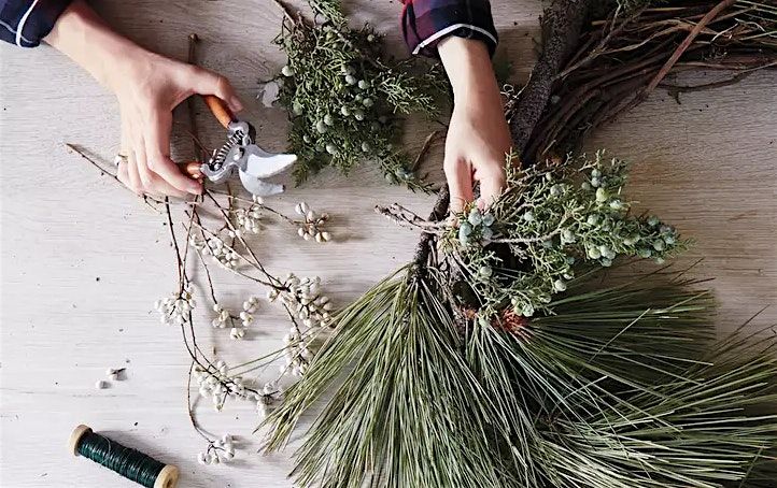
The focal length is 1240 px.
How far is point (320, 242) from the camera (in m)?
1.407
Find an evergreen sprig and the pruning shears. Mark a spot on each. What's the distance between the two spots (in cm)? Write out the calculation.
Evergreen sprig: at (549, 233), depth ≈ 112.3 cm
Pruning shears: at (241, 155), depth ≈ 130.8 cm
Gap across the image ≈ 31.2 cm
Depth gap = 130.8 − 112.3 = 18.5 cm
Total distance = √(gap across the image² + depth gap²) = √(31.2² + 18.5²) = 36.3 cm
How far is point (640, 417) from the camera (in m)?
1.222
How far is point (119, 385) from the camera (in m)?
1.414
